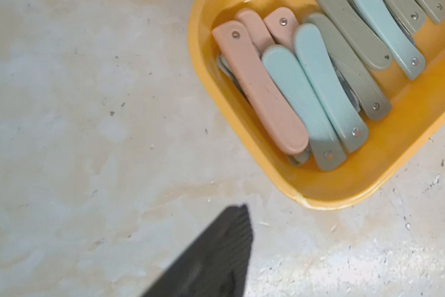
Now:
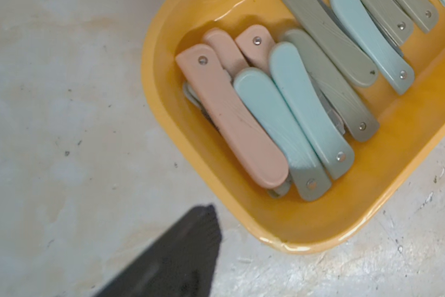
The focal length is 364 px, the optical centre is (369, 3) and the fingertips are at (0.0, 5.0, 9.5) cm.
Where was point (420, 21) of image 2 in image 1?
[432, 13]
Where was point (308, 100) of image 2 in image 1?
[328, 78]
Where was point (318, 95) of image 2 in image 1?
[337, 74]
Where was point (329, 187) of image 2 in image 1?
[344, 159]
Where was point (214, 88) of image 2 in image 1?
[245, 60]
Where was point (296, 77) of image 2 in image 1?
[318, 57]
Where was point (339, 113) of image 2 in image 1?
[355, 92]
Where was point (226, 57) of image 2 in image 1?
[255, 35]
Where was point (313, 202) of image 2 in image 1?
[329, 172]
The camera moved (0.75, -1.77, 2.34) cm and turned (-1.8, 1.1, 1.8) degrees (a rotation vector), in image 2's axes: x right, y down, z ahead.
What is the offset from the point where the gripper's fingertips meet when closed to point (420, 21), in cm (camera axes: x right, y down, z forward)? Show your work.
Match in image 1: (432, 13)
Lens distortion: small
Corrected for the turn = (432, 13) rotated by (1.8, -1.1, -1.8) degrees = (425, 0)
Shift in y = 0 - 21 = -21 px
Pixels from centre = 0 - 3 = -3 px
Depth = (focal length * move down - pixels from centre * move ahead) / shift = (364 * (-1.77) - (-3) * 2.34) / (-21) = (-644.28 - (-7.02)) / (-21) = -637.26 / (-21) = 30.3 cm
Right of the camera = (x - centre x) * depth / focal length = (420 - 369) * 30.3 / 364 = 4.2 cm
Down from the camera = (y - centre y) * depth / focal length = (21 - 3) * 30.3 / 364 = 1.5 cm
From the fingertips = (right, down, depth) - fingertips = (4.2, 1.5, 30.3) - (0.0, 5.0, 9.5) = (4.2, -3.5, 20.8) cm
If I closed now, would that point be between the fingertips? no
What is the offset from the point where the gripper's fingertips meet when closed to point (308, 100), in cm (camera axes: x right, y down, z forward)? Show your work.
Match in image 1: (328, 78)
Lens distortion: small
Corrected for the turn = (328, 78) rotated by (1.8, -1.1, -1.8) degrees = (323, 68)
Shift in y = 68 - 100 = -32 px
Pixels from centre = 68 - 3 = 65 px
Depth = (focal length * move down - pixels from centre * move ahead) / shift = (364 * (-1.77) - 65 * 2.34) / (-32) = (-644.28 - 152.1) / (-32) = -796.38 / (-32) = 24.9 cm
Right of the camera ≈ -4.2 cm
Down from the camera ≈ 6.2 cm
From the fingertips = (right, down, depth) - fingertips = (-4.2, 6.2, 24.9) - (0.0, 5.0, 9.5) = (-4.2, 1.2, 15.4) cm
If I closed now, would that point be between the fingertips? no
